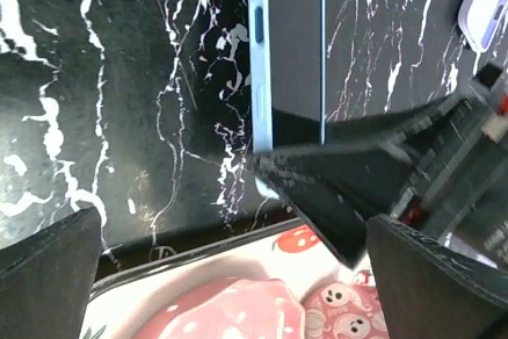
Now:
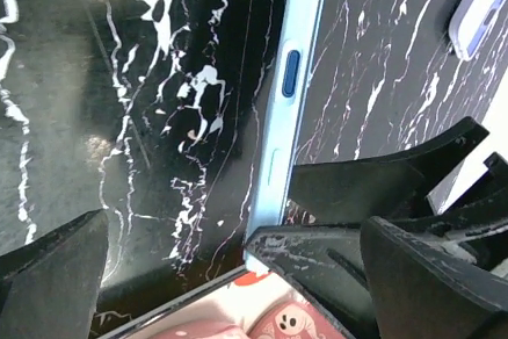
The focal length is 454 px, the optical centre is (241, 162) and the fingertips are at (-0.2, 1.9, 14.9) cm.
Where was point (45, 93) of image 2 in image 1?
[116, 28]
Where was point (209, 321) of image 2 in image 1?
[257, 280]
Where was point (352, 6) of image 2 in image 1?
out of view
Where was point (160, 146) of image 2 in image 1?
[204, 91]
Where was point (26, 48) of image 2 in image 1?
out of view
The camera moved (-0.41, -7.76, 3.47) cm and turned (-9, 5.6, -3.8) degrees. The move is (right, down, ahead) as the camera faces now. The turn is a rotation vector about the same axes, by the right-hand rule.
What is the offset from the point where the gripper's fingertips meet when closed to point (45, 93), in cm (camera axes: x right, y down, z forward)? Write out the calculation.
Same point in image 1: (116, 28)
Lens distortion: small
Corrected for the turn = (116, 28) rotated by (9, -5.6, 3.8) degrees = (70, -71)
Shift in y = -71 - 93 = -164 px
Pixels from centre = -71 - 162 = -233 px
Depth = (focal length × move down - pixels from centre × move ahead) / shift = (454 × (-7.76) - (-233) × 3.47) / (-164) = (-3523.04 - (-808.51)) / (-164) = -2714.53 / (-164) = 16.6 cm
Right of the camera = (x - centre x) × depth / focal length = (45 - 241) × 16.6 / 454 = -7.2 cm
Down from the camera = (y - centre y) × depth / focal length = (93 - 162) × 16.6 / 454 = -2.5 cm
Offset = (right, down, depth) - fingertips = (-7.2, -2.5, 16.6) - (-0.2, 1.9, 14.9) = (-7.0, -4.4, 1.7) cm
Between the fingers? no
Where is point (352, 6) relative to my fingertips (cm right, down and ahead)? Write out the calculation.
Same point in image 1: out of view, so can't triangulate
Depth ≈ 28.3 cm
Right of the camera = (x - centre x) × depth / focal length = (352 - 241) × 28.3 / 454 = 6.9 cm
Down from the camera = (y - centre y) × depth / focal length = (6 - 162) × 28.3 / 454 = -9.7 cm
Offset = (right, down, depth) - fingertips = (6.9, -9.7, 28.3) - (-0.2, 1.9, 14.9) = (7.1, -11.6, 13.4) cm
Between the fingers? no
